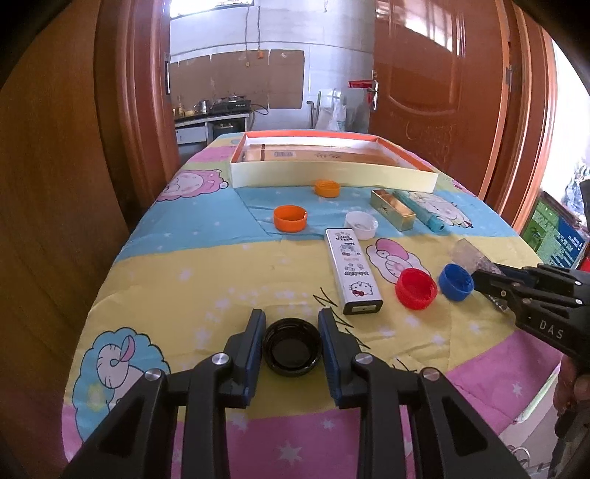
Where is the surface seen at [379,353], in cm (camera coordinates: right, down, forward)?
(4.8, 5.3, 11.1)

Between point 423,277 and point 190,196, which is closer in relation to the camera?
point 423,277

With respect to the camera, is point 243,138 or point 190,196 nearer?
point 190,196

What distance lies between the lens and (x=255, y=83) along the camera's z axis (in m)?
1.68

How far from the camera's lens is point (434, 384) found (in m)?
0.06

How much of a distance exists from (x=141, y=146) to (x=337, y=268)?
0.977 feet

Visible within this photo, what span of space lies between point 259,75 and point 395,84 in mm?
1515

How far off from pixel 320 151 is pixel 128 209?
33.7cm

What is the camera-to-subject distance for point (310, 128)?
6.585 ft

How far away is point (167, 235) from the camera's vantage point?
186 mm

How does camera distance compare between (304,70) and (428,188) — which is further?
(304,70)

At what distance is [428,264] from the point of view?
0.17 metres

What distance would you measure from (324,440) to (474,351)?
0.364 ft

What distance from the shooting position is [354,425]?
81mm

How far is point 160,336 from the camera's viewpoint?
11.2cm

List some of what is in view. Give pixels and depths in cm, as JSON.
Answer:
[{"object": "shallow orange-rimmed tray", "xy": [332, 177], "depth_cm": 27.0}, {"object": "black bottle cap", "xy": [292, 348], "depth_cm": 10.6}, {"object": "teal box", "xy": [424, 210], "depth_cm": 22.8}, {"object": "white cartoon-printed box", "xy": [352, 273], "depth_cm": 14.5}, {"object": "gold box", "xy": [395, 208], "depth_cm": 20.7}, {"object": "white cap", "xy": [361, 225], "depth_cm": 20.4}]

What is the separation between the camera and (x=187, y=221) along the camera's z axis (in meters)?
0.21

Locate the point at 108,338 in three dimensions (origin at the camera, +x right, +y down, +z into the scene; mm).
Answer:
(-119, 52, 103)
